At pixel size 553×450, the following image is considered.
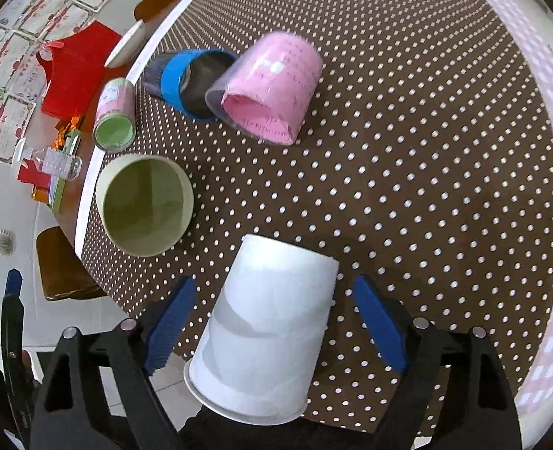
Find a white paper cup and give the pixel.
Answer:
(266, 329)

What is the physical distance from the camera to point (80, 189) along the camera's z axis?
1.129ft

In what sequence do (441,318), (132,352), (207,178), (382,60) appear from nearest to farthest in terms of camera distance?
(132,352)
(441,318)
(382,60)
(207,178)

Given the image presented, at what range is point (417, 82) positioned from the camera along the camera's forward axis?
0.109 m

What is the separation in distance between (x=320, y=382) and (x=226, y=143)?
18.5 centimetres

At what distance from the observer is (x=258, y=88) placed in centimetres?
10.7

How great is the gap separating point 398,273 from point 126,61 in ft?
2.248

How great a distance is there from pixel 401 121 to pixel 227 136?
0.419 feet

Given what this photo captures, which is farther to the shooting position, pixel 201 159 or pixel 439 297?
pixel 201 159

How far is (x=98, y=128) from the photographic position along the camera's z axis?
0.650 ft

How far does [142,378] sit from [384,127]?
0.163m

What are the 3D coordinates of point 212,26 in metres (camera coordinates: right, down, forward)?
(-0.090, -0.275, 0.220)

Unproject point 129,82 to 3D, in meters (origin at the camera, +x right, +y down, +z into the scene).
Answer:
(-0.243, -0.233, 0.265)

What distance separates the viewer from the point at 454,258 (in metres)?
0.094

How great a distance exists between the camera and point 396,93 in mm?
116

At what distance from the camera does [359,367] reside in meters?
0.112

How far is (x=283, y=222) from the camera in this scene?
0.463 feet

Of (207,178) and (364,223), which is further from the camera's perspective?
(207,178)
